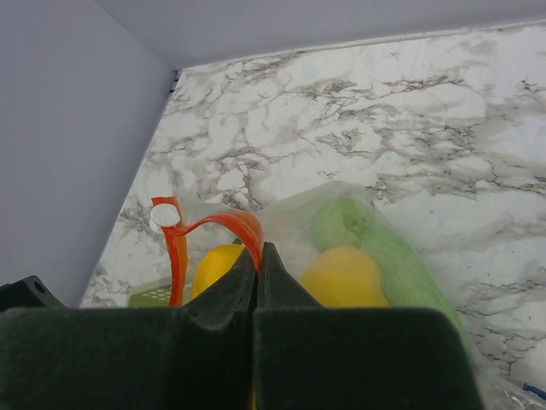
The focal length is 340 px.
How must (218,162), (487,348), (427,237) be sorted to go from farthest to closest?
(218,162)
(427,237)
(487,348)

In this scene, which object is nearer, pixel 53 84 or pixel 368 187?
pixel 368 187

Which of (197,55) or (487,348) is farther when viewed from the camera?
(197,55)

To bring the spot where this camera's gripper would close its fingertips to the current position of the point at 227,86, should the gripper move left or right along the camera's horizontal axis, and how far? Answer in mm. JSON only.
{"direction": "left", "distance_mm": 88}

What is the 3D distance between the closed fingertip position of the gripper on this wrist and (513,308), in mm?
294

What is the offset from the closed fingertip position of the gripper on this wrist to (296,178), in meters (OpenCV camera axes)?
(0.037, -0.062, 0.345)

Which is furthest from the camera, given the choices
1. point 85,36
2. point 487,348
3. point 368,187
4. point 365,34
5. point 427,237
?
point 85,36

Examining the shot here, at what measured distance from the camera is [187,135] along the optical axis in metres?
0.666

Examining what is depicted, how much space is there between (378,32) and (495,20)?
0.152m

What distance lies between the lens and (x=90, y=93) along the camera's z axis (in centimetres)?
66.8

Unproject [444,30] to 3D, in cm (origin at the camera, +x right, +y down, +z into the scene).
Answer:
(23.3, -24.3, 45.6)

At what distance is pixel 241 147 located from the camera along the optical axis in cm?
57.7

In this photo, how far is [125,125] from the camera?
0.735 meters

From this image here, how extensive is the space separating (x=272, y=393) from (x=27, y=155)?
0.732 metres

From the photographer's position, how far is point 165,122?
0.724m

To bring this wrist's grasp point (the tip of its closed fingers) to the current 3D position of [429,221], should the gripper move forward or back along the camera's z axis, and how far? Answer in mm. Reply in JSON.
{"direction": "forward", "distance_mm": 231}

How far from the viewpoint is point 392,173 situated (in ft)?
1.383

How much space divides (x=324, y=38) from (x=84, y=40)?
465mm

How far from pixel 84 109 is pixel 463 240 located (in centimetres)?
69.8

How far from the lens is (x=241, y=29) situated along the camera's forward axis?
1.970ft

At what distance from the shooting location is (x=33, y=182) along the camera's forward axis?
2.005ft

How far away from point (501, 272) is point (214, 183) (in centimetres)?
42.6

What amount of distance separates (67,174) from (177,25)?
0.363 m

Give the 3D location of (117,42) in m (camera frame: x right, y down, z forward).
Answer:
(-0.331, -0.345, 0.695)

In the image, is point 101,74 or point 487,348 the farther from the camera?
point 101,74

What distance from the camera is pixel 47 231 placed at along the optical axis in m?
0.640

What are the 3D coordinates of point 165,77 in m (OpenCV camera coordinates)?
(-0.264, -0.310, 0.797)
